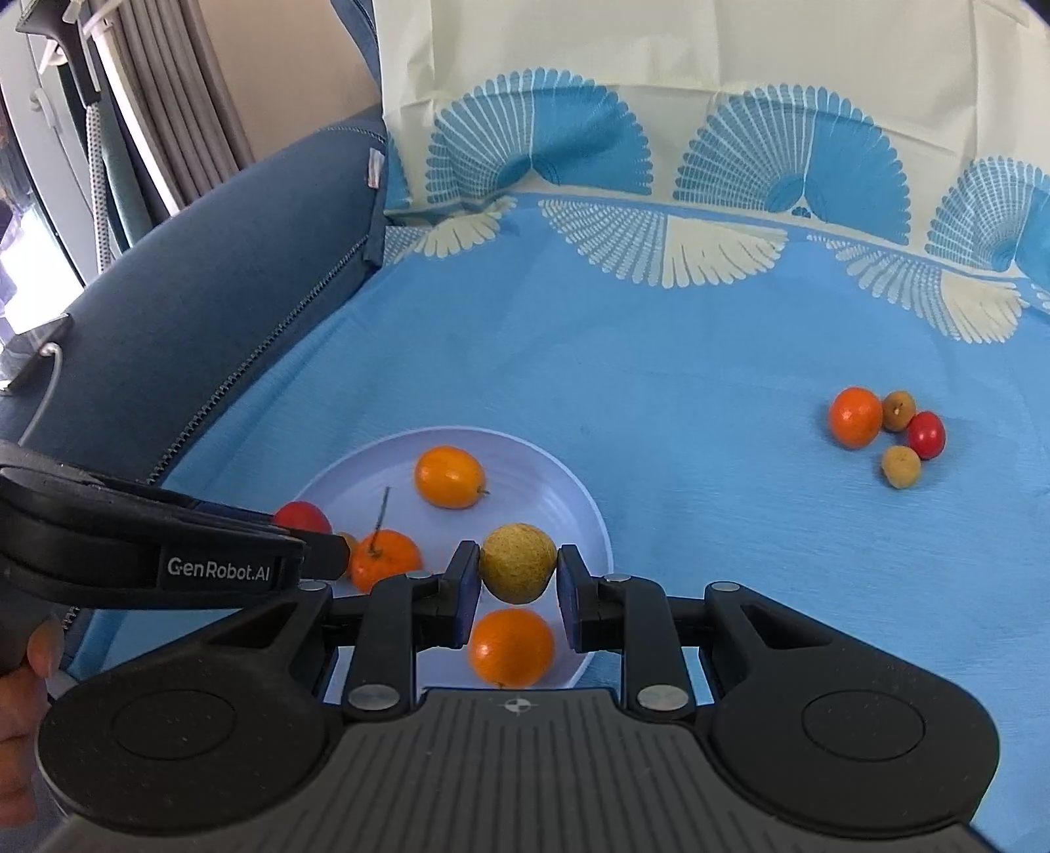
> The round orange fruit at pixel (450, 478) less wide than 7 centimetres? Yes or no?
Yes.
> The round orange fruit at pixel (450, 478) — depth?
Looks like 26.0 centimetres.
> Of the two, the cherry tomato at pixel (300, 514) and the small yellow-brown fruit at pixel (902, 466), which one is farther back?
Farther: the small yellow-brown fruit
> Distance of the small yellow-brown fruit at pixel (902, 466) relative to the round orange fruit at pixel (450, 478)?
About 26.0 centimetres, straight-line.
